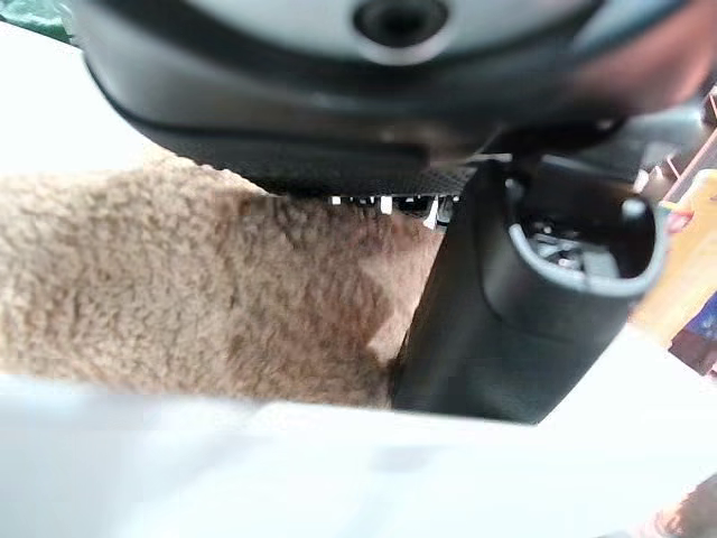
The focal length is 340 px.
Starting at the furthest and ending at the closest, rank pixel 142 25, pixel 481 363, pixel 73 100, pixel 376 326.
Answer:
pixel 73 100
pixel 376 326
pixel 481 363
pixel 142 25

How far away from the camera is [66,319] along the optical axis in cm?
7.4

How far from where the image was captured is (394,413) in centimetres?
8.7

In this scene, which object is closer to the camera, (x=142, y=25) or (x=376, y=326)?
(x=142, y=25)

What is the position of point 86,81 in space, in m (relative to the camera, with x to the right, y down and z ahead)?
(-0.135, -0.093, 0.156)

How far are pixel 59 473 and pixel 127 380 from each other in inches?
0.82

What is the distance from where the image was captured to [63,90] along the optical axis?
0.15 meters

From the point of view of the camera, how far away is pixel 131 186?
7.8 centimetres

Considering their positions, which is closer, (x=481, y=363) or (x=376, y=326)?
(x=481, y=363)

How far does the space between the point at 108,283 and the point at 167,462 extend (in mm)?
42

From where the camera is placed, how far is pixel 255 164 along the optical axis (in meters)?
0.06

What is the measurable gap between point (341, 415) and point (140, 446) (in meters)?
0.04

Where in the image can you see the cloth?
[169,281]

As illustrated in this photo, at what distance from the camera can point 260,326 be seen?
86mm

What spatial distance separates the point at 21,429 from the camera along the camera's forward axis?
0.07 m

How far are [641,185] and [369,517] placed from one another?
0.326 ft

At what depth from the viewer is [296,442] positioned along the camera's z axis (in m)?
0.08

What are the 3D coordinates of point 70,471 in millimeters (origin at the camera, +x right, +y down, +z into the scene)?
(-64, 39, 70)
